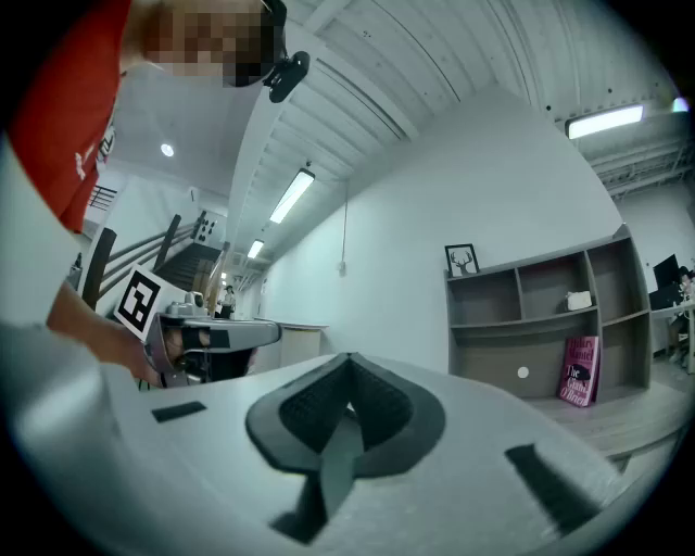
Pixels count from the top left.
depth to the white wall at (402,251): 114 centimetres
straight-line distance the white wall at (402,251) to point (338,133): 159 centimetres
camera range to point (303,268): 248 centimetres
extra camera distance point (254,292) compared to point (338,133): 350 centimetres
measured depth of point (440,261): 90 centimetres
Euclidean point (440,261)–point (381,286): 46 centimetres
